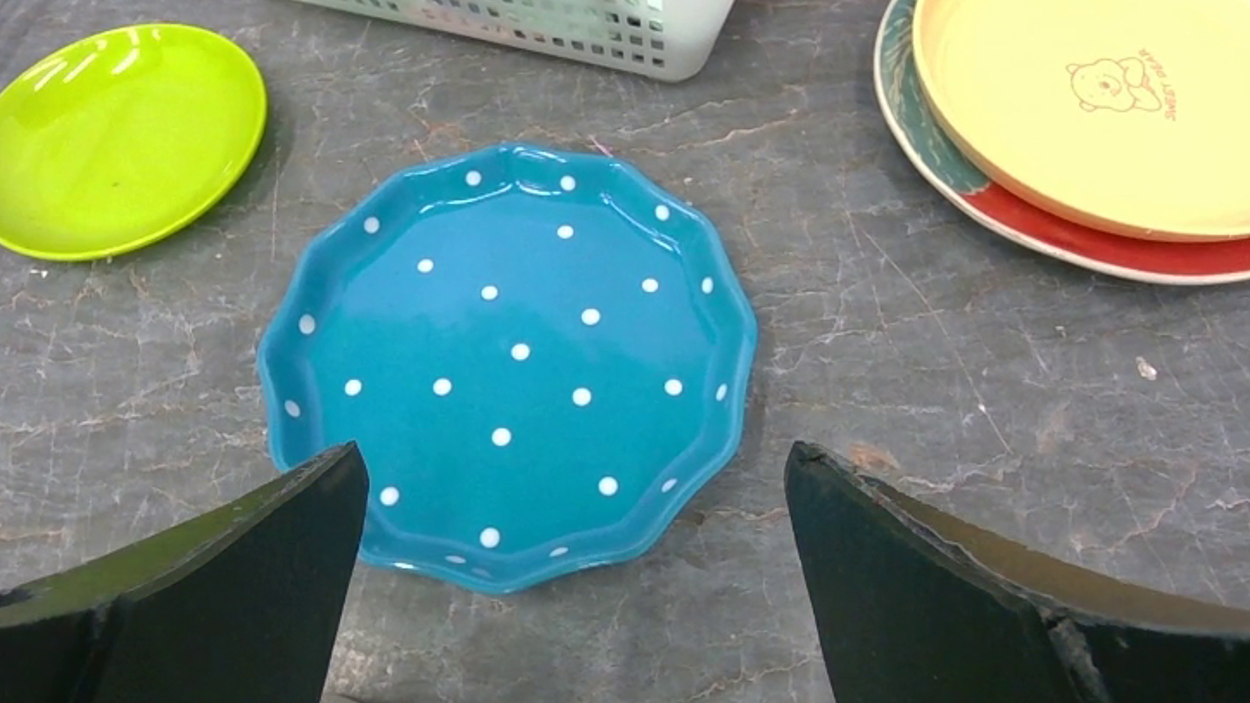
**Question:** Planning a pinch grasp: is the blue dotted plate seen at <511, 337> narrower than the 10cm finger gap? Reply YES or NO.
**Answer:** NO

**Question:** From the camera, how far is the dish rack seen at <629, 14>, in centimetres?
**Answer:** 33cm

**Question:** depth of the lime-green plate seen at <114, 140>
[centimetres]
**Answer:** 38cm

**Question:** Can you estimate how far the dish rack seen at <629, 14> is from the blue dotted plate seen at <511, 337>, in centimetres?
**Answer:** 15cm

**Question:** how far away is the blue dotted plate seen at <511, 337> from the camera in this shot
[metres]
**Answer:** 0.31m

